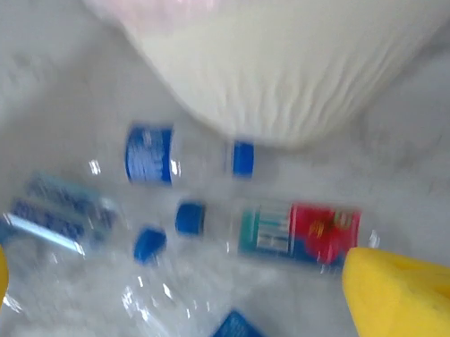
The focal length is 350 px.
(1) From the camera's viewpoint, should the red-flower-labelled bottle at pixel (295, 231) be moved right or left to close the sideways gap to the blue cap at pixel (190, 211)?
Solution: left
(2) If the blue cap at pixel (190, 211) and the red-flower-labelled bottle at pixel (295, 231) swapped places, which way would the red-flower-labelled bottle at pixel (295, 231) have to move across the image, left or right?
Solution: left
